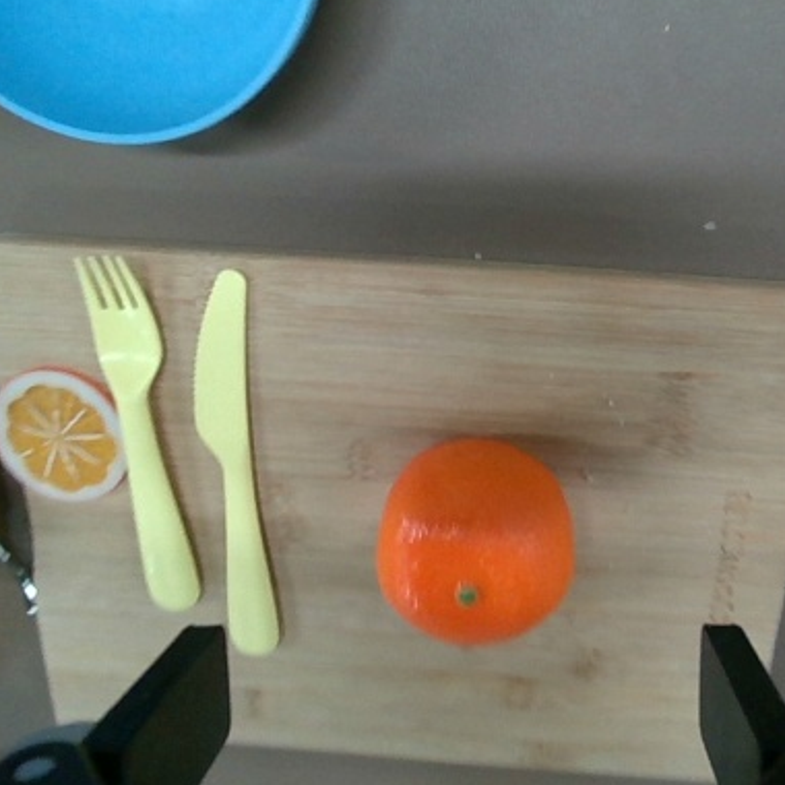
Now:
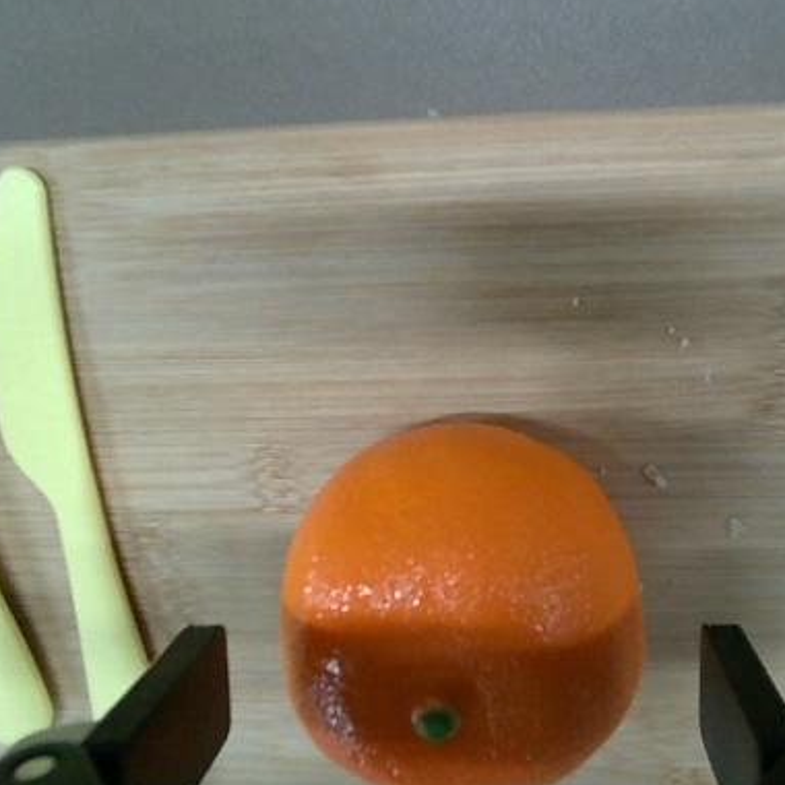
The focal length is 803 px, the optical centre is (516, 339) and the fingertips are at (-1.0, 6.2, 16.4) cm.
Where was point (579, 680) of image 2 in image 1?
[539, 585]
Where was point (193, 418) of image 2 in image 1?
[316, 421]
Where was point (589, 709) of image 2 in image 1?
[542, 600]
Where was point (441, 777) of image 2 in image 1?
[464, 626]
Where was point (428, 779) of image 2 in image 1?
[457, 627]
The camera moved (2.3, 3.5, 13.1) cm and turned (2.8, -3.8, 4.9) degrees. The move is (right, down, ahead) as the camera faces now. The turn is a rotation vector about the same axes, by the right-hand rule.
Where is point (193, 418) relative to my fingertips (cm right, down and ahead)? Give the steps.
In image 1: (316, 421)
Lens distortion: small
With the camera's turn undone = (316, 421) rotated by (-2.8, 3.8, -4.9) degrees = (380, 474)
Disparity in x = 380 - 193 = 187 px
Pixels from centre = 380 - 516 = -136 px
Depth = (focal length · move right - pixels from centre · move ahead) / disparity = (803 · 2.3 - (-136) · 13.1) / 187 = (1846.9 - (-1781.6)) / 187 = 3628.5 / 187 = 19.4 cm
Right of the camera = (x - centre x) · depth / focal length = (193 - 516) · 19.4 / 803 = -7.8 cm
Down from the camera = (y - centre y) · depth / focal length = (418 - 339) · 19.4 / 803 = 1.9 cm
Offset = (right, down, depth) - fingertips = (-7.8, 1.9, 19.4) - (-1.0, 6.2, 16.4) = (-6.8, -4.3, 3.0) cm
Between the fingers? no
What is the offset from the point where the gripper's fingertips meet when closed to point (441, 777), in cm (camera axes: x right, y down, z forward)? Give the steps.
In image 1: (464, 626)
Lens distortion: small
With the camera's turn undone = (464, 626) rotated by (-2.8, 3.8, -4.9) degrees = (544, 672)
Disparity in y = 672 - 777 = -105 px
Pixels from centre = 672 - 339 = 333 px
Depth = (focal length · move down - pixels from centre · move ahead) / disparity = (803 · 3.5 - 333 · 13.1) / (-105) = (2810.5 - 4362.3) / (-105) = -1551.8 / (-105) = 14.8 cm
Right of the camera = (x - centre x) · depth / focal length = (441 - 516) · 14.8 / 803 = -1.4 cm
Down from the camera = (y - centre y) · depth / focal length = (777 - 339) · 14.8 / 803 = 8.1 cm
Offset = (right, down, depth) - fingertips = (-1.4, 8.1, 14.8) - (-1.0, 6.2, 16.4) = (-0.4, 1.9, -1.6) cm
Between the fingers? maybe
